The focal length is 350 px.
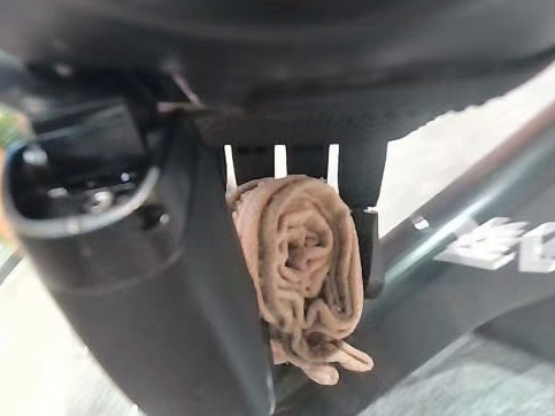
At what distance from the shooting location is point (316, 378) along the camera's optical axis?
106mm

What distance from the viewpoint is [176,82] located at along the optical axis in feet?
0.189

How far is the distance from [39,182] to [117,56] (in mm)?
27

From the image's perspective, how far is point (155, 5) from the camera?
0.153 feet

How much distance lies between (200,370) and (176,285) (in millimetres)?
24

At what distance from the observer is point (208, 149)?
7.2 centimetres

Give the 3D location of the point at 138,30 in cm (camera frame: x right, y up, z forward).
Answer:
(-1.9, 2.4, 4.9)

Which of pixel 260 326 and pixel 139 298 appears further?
pixel 260 326

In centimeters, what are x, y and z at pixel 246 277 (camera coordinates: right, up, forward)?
(-0.7, -1.6, 8.0)

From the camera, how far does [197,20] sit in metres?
0.048

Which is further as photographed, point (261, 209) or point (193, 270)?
point (261, 209)

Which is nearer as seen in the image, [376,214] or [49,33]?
[49,33]

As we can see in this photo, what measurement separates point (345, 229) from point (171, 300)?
57mm

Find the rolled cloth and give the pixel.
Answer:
(300, 268)

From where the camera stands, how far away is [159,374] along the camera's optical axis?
0.232 ft

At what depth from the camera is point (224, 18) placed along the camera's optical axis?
48 millimetres

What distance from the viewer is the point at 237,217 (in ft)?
0.301

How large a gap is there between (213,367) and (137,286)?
0.089 feet
